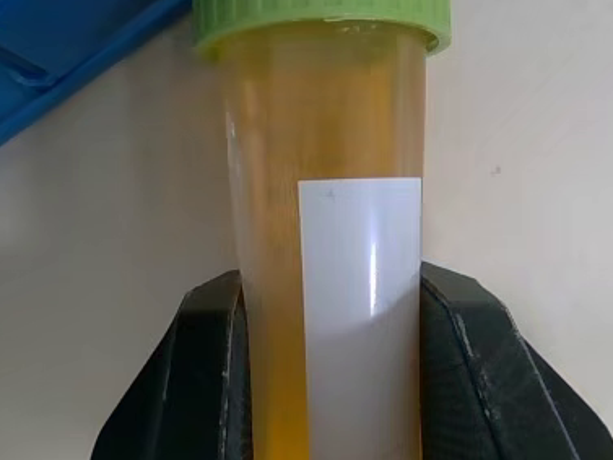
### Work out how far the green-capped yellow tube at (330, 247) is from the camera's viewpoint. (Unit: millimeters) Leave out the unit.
78

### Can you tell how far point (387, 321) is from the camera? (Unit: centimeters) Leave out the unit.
8.0

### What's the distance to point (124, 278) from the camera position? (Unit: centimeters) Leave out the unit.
10.9

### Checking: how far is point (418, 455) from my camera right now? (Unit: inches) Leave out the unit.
3.4

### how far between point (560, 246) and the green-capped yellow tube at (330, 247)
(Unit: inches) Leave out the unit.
1.9

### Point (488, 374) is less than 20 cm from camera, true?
yep

